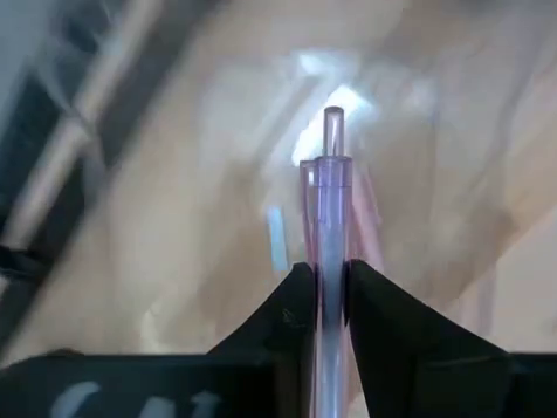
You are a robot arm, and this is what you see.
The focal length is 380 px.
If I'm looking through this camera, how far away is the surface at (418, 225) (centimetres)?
Around 22.4 cm

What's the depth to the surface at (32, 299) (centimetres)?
Around 30.0 cm

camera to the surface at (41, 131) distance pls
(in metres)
Around 0.275 m

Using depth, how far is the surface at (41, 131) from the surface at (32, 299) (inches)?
Around 5.1 in

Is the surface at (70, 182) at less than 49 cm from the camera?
Yes

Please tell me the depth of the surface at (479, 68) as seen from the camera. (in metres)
Around 0.203 m

